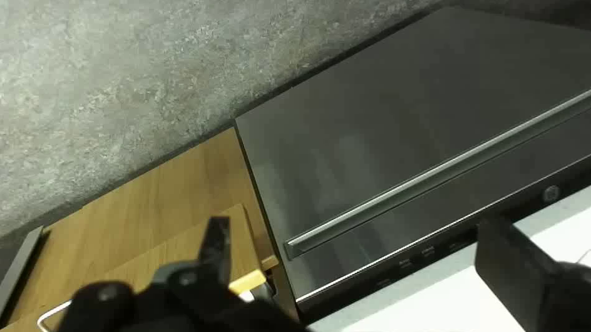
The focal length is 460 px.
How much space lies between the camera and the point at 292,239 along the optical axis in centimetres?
63.9

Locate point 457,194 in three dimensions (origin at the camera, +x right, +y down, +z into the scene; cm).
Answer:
(19.9, 3.5, 58.5)

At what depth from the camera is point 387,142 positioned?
75.3 centimetres

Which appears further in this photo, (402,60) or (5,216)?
(5,216)

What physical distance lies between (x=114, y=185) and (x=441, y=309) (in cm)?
103.5

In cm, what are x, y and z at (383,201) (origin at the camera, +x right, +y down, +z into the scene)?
(11.8, 4.9, 63.2)

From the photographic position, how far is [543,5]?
1.378m

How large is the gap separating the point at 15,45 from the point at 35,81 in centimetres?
9.5

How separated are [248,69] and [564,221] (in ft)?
2.934

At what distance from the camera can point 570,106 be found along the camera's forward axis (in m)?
0.644

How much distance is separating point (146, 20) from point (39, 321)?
2.719ft

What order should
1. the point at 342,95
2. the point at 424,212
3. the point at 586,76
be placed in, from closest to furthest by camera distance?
the point at 424,212 < the point at 586,76 < the point at 342,95

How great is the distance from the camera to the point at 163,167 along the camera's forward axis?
1.164m

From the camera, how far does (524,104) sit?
683mm

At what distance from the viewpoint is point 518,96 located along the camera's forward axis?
2.316 feet

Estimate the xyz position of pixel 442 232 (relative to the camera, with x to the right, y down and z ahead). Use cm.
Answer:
(16.8, 7.7, 54.1)

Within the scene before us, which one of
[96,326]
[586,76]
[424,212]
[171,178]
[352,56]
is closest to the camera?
[96,326]

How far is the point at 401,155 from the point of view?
0.702 meters

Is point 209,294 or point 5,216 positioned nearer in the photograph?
point 209,294

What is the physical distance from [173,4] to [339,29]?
442mm

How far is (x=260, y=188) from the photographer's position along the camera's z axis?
0.809 meters

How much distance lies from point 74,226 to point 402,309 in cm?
87.7
